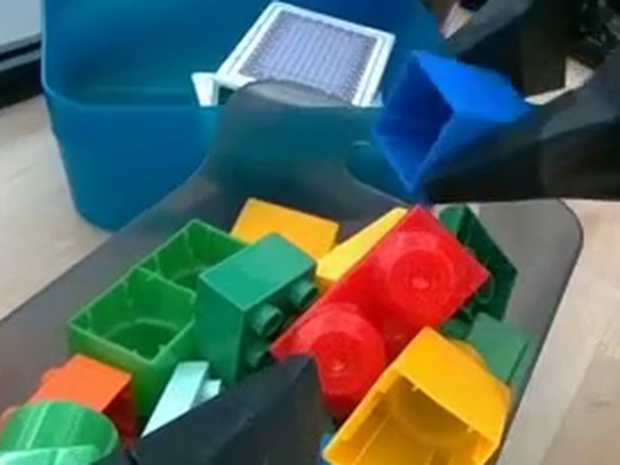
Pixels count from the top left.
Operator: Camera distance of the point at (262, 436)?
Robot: Around 8.7 centimeters.
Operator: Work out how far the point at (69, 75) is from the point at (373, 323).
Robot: Around 23.7 centimeters.
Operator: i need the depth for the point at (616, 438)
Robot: Around 27.9 centimeters.
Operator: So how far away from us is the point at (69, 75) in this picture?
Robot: Around 38.1 centimeters.
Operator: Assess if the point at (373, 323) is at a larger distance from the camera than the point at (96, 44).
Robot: Nope.
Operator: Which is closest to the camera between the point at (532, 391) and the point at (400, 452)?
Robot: The point at (400, 452).
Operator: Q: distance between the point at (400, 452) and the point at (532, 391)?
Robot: Around 13.3 centimeters.
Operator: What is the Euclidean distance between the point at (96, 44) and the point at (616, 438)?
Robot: Around 30.7 centimeters.
